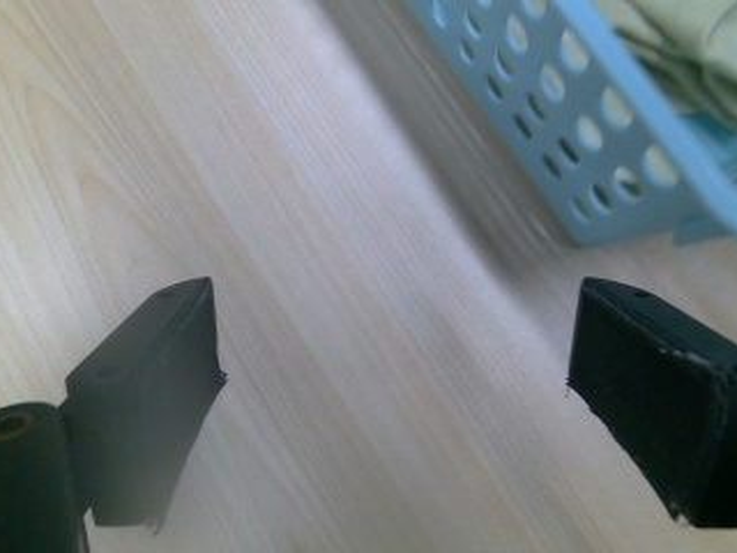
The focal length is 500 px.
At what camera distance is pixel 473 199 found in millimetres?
178

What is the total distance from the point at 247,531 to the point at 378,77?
0.558ft

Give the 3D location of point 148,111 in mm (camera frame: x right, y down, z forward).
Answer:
(-84, -63, 187)

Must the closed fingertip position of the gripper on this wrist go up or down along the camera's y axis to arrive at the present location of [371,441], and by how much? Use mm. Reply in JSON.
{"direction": "down", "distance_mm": 51}

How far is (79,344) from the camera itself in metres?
0.182

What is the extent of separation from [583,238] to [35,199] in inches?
7.83

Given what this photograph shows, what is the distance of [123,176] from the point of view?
0.608 ft

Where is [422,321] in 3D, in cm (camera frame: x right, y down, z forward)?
(1.9, 1.6, 17.7)

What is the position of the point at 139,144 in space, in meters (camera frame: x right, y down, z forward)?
(-0.087, -0.050, 0.186)

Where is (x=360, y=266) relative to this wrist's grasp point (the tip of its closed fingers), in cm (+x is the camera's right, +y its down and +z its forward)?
(-0.7, -1.0, 6.6)

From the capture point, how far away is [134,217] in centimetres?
18.4

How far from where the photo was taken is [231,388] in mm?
179

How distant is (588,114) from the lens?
11.7 cm

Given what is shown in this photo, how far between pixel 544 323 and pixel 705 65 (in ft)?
0.300

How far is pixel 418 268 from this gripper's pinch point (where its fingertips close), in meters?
0.067

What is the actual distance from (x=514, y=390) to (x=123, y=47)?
19.4cm

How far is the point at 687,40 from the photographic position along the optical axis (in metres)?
0.151

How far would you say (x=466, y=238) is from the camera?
0.583 ft

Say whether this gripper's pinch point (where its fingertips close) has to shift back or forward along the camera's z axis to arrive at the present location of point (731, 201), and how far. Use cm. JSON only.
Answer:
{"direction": "back", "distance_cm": 2.3}

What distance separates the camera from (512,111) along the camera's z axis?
15.5cm

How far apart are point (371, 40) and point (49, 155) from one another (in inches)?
5.14

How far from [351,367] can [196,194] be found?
85 millimetres
